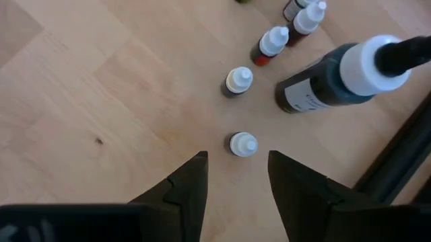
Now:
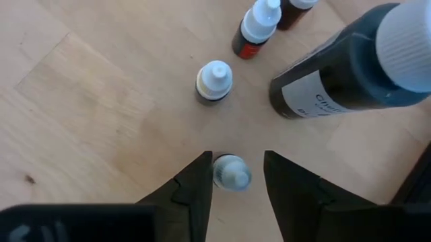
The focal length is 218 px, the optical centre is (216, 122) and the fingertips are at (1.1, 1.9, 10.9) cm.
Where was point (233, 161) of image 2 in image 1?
[245, 135]
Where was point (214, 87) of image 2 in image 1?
[241, 83]
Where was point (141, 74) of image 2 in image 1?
[182, 70]
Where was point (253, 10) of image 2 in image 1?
[269, 34]
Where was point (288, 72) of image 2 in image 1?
[290, 78]
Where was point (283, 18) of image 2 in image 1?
[289, 39]
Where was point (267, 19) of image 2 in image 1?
[278, 41]
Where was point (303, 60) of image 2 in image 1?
[300, 71]
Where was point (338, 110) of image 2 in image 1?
[321, 105]
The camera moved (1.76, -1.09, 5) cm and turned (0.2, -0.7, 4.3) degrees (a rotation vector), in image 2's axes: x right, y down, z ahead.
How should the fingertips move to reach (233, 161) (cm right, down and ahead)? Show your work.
Same point in image 1: (245, 135)
Lens distortion: small
With the camera's turn undone = (245, 135) rotated by (-0.2, 0.7, -4.3) degrees = (249, 133)
Shift in y = 133 − 161 = -28 px
Pixels from centre = 133 − 122 = 11 px
Depth = (focal length × move down − pixels from centre × move ahead) ÷ shift = (218 × (-1.09) − 11 × 5) ÷ (-28) = (-237.62 − 55) ÷ (-28) = -292.62 ÷ (-28) = 10.5 cm
Right of the camera = (x − centre x) × depth ÷ focal length = (233 − 216) × 10.5 ÷ 218 = 0.8 cm
Down from the camera = (y − centre y) × depth ÷ focal length = (161 − 122) × 10.5 ÷ 218 = 1.9 cm
Offset = (right, down, depth) − fingertips = (0.8, 1.9, 10.5) − (1.1, 1.9, 10.9) = (-0.3, 0.0, -0.4) cm
Is that point where the fingertips would close? yes
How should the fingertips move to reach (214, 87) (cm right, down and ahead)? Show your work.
Same point in image 1: (241, 83)
Lens distortion: small
With the camera's turn undone = (241, 83) rotated by (-0.2, 0.7, -4.3) degrees = (241, 82)
Shift in x = 241 − 214 = 27 px
Pixels from centre = 241 − 216 = 25 px
Depth = (focal length × move right − pixels from centre × move ahead) ÷ shift = (218 × 1.76 − 25 × 5) ÷ 27 = (383.68 − 125) ÷ 27 = 258.68 ÷ 27 = 9.6 cm
Right of the camera = (x − centre x) × depth ÷ focal length = (214 − 216) × 9.6 ÷ 218 = -0.1 cm
Down from the camera = (y − centre y) × depth ÷ focal length = (87 − 122) × 9.6 ÷ 218 = -1.5 cm
Offset = (right, down, depth) − fingertips = (-0.1, -1.5, 9.6) − (1.1, 1.9, 10.9) = (-1.2, -3.4, -1.3) cm
Is that point where the fingertips would close? no
